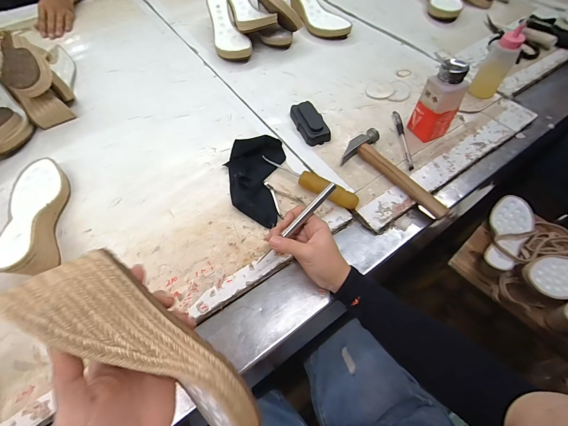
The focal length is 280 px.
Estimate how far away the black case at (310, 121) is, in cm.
55.5
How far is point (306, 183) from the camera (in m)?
0.468
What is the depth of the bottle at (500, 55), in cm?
54.1
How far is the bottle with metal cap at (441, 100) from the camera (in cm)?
48.3
